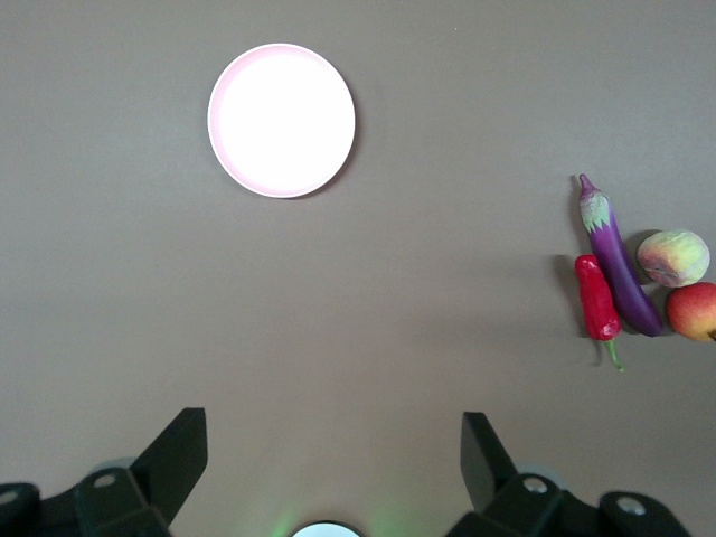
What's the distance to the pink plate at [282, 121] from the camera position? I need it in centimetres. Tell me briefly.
Looks like 59.0 centimetres.
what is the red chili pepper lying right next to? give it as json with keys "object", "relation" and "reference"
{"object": "red chili pepper", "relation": "next to", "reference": "eggplant"}
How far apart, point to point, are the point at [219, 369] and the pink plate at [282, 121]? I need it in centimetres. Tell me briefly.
Close to 37.8 centimetres.
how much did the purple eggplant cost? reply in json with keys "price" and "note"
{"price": null, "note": "can't tell the price from the photo"}
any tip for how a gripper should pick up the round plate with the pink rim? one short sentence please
grip it gently by the rim and keep it level as you lift.
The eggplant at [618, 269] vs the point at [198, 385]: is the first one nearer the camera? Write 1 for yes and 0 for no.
1
